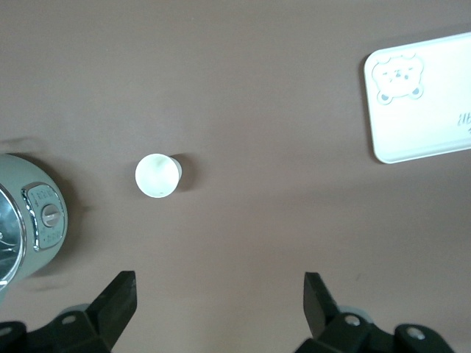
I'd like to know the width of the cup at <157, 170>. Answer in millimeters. Probably around 80 mm.
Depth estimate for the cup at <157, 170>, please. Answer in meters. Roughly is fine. Roughly 0.52 m from the viewpoint.
